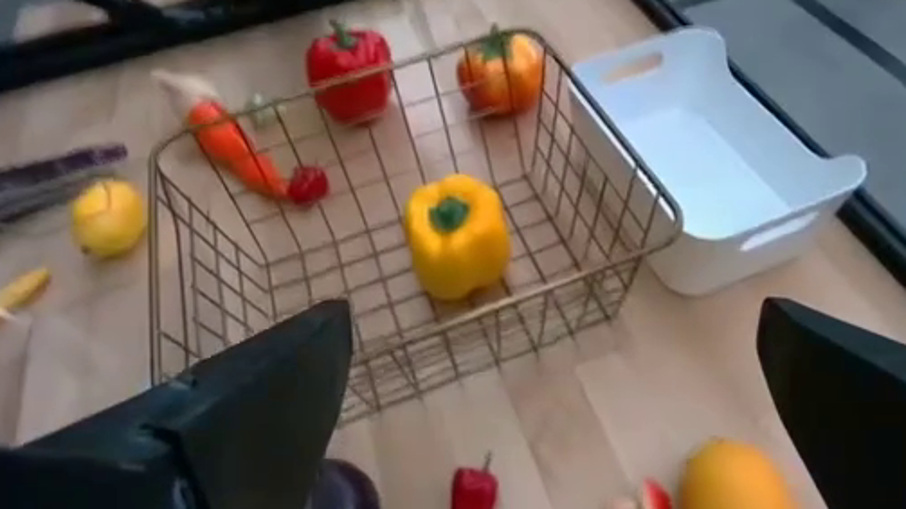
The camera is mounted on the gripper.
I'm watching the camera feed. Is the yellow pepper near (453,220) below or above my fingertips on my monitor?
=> Above.
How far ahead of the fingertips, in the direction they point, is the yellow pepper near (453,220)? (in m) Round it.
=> 0.27 m.
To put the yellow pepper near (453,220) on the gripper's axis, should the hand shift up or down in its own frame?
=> Down.
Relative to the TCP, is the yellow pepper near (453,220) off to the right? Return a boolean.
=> False
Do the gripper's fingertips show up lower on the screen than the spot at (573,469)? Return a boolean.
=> False.
